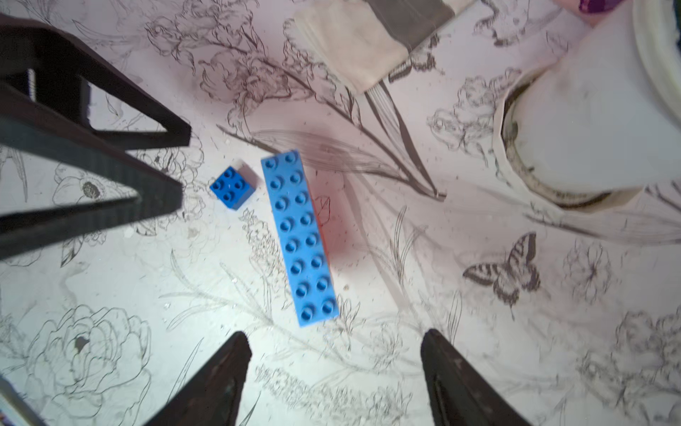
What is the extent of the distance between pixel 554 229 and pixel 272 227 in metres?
0.312

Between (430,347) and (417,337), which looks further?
(417,337)

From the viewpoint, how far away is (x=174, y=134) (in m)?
0.172

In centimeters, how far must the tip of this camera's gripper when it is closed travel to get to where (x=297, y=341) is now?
17.9

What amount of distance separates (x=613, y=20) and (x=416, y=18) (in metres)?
0.181

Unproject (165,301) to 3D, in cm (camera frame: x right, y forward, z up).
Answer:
(-18.2, 25.6, -9.3)

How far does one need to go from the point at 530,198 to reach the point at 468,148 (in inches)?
3.27

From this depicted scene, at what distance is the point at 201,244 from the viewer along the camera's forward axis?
26.4 cm

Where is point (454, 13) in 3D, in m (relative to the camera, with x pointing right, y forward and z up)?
(0.146, 0.290, 0.221)

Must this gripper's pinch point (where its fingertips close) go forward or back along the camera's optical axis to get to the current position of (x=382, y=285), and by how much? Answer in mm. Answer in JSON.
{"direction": "forward", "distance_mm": 162}

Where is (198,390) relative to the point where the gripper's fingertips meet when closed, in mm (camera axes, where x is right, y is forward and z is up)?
(-38, -29, 4)

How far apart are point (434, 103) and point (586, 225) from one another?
0.687ft

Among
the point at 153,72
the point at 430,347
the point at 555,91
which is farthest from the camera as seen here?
the point at 153,72

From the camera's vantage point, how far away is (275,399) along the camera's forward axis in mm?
243

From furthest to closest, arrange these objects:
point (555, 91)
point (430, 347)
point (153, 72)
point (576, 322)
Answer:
point (153, 72), point (576, 322), point (555, 91), point (430, 347)

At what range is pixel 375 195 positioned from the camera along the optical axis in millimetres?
270

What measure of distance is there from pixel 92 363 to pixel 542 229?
50.0cm

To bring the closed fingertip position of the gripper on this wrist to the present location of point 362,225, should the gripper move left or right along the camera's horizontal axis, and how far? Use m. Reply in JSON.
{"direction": "right", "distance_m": 0.030}

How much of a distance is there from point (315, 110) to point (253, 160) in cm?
9.1

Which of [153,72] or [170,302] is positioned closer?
[170,302]

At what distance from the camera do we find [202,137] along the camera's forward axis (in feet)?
0.918

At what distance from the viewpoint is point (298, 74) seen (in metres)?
0.289

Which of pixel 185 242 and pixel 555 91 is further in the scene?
pixel 185 242

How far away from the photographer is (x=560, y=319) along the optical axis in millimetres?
251

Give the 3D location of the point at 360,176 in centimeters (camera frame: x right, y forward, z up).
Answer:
(2.9, 27.3, 3.4)

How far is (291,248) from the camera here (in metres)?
0.185

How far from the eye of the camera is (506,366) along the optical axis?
9.68 inches
